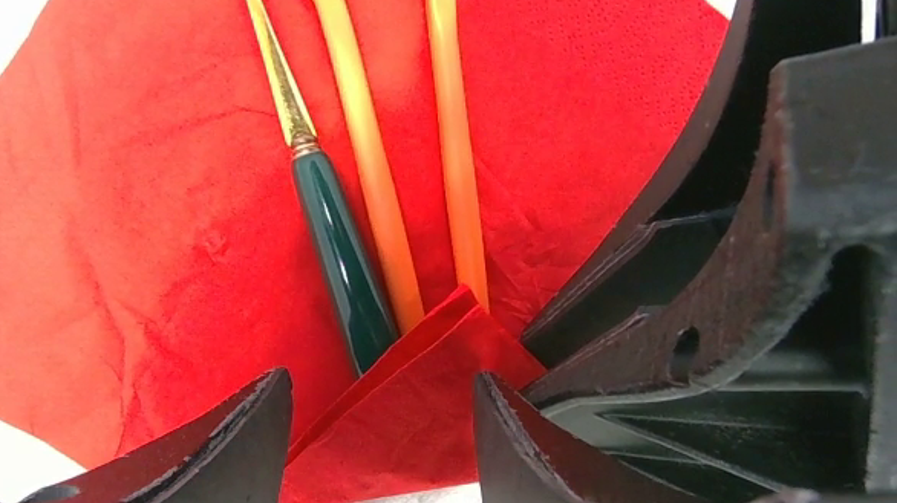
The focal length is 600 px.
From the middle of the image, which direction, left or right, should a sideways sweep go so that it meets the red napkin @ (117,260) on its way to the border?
Left
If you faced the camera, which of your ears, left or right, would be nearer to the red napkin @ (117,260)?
Right
